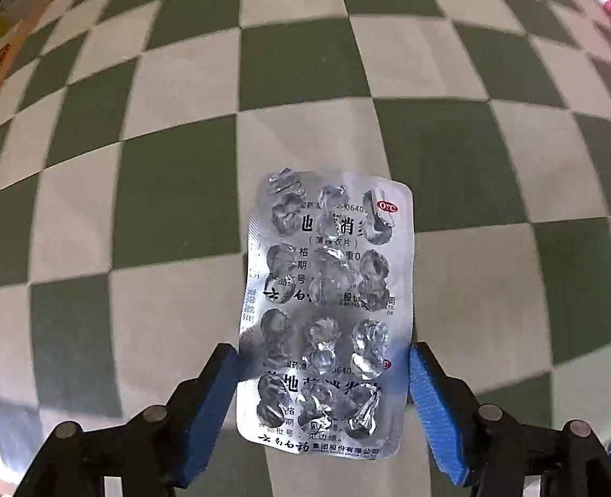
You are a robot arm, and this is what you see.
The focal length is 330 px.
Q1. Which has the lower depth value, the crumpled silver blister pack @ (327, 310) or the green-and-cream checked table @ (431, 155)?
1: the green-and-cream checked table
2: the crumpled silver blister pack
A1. 2

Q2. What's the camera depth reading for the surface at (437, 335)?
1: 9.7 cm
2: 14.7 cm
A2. 2

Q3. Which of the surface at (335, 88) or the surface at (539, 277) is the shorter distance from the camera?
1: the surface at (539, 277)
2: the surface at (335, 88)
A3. 1

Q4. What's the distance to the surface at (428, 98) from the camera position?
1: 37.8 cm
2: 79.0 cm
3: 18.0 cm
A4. 3

